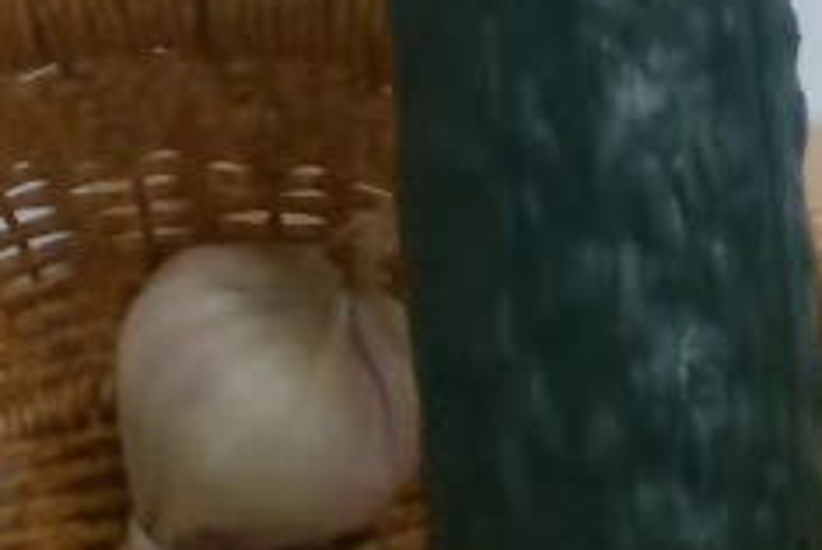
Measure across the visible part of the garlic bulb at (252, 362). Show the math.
Real span ≈ 5.2 cm
Opposite edges: (225, 242), (295, 549)
Span in pixels = √((295 − 225)² + (549 − 242)²) = 315 px
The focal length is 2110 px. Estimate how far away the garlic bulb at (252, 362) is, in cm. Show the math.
Distance = focal length × real span / span in pixels = 2110 × 5.2 / 315 = 34.8 cm
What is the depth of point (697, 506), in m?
0.143
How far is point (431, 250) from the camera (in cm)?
14.9
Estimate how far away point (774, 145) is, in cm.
14.5
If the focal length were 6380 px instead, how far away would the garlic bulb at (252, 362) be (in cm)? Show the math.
Distance = focal length × real span / span in pixels = 6380 × 5.2 / 315 = 105.3 cm
